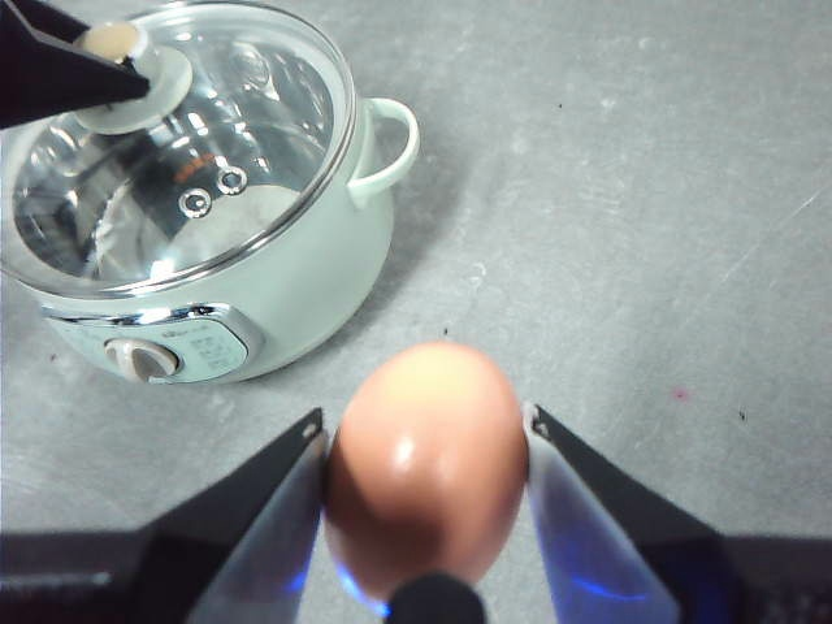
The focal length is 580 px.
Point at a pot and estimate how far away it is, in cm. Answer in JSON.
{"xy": [300, 286], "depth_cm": 34.7}
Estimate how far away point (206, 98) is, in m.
0.434
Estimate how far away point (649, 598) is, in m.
0.075
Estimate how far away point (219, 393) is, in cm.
42.0
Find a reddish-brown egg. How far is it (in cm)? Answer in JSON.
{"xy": [427, 469], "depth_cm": 10.5}
